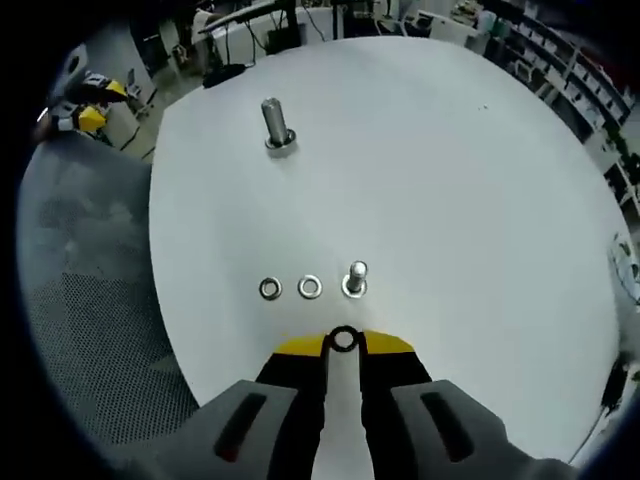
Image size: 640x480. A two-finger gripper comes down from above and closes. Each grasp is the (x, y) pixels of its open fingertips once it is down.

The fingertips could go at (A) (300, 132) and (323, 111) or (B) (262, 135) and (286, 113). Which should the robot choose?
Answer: B

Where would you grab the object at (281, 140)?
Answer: [[255, 133], [296, 116]]

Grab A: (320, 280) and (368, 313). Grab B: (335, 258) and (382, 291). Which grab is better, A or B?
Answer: B

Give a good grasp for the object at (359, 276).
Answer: [[334, 274], [377, 286]]

